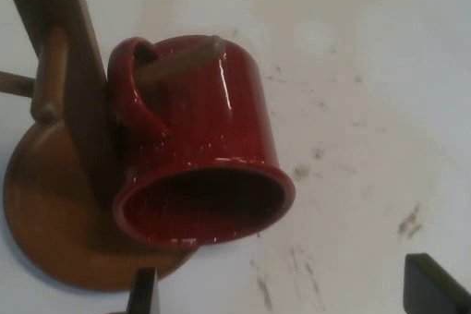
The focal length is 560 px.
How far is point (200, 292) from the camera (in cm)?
36.6
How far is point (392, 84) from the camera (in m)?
0.429
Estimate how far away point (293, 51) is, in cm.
44.2
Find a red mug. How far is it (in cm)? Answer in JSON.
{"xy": [205, 183], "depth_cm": 36.4}
